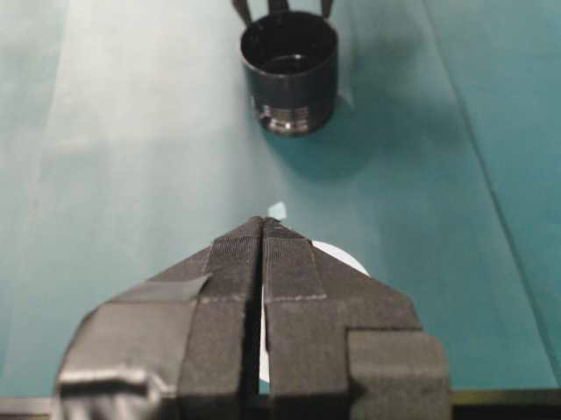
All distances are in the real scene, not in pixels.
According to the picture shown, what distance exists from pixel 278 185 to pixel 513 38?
0.783 ft

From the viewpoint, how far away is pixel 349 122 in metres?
0.438

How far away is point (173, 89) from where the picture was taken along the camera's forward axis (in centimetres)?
47.2

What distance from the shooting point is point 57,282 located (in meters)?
0.387

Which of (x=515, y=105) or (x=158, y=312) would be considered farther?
(x=515, y=105)

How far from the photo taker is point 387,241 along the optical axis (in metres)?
0.382

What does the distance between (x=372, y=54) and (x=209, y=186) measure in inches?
7.10

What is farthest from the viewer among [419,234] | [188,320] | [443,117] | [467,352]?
[443,117]

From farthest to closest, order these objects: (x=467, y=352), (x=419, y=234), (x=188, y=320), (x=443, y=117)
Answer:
(x=443, y=117) > (x=419, y=234) > (x=467, y=352) > (x=188, y=320)

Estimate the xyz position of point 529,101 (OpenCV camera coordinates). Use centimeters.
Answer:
(19.3, -8.9, 43.4)

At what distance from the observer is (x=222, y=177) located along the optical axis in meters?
0.422

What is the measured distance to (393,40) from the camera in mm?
481

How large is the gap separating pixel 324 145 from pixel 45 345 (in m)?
0.238

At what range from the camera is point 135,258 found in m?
0.391

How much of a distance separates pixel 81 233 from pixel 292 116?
17.2cm

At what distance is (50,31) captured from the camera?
52.4 cm

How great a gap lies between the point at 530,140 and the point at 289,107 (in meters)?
0.178

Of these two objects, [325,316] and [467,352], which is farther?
[467,352]

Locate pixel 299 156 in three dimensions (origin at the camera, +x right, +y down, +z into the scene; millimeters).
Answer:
(17, -46, 426)

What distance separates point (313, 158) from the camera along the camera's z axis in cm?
42.3

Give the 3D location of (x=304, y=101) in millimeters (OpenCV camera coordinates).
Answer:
(19, -81, 396)

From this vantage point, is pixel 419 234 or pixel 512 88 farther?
pixel 512 88

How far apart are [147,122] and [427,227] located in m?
0.232
